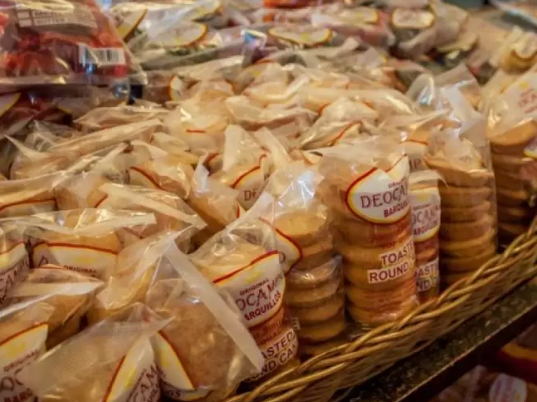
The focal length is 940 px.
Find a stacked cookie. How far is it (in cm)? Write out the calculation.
Position in the image: (311, 279)
Edge pixels: (301, 210), (324, 349)
Size in pixels = sqrt((324 - 301)**2 + (349 - 210)**2) = 141 px
Real size ~ 14.7 cm
Distance = focal length * real size / size in pixels = 940 * 14.7 / 141 = 98.0 cm
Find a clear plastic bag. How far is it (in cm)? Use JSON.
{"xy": [48, 41], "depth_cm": 118.0}
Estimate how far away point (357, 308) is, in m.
1.013
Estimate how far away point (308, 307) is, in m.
0.982
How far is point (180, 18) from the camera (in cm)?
145.8
